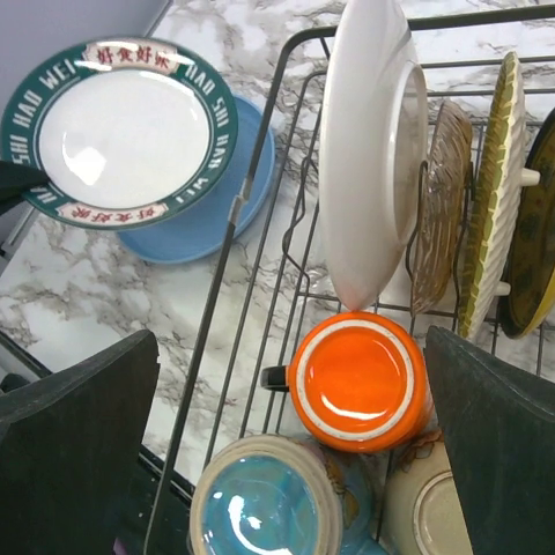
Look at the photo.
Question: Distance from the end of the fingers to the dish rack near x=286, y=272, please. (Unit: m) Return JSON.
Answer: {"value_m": 0.279}

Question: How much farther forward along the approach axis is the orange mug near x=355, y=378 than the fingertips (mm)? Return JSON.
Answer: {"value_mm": 46}

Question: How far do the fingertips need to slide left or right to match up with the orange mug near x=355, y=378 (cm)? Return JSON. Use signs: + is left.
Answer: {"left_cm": -3.4}

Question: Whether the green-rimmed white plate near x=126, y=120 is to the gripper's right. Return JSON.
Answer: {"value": false}

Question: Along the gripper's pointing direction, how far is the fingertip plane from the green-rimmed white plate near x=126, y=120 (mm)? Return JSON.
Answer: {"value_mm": 297}

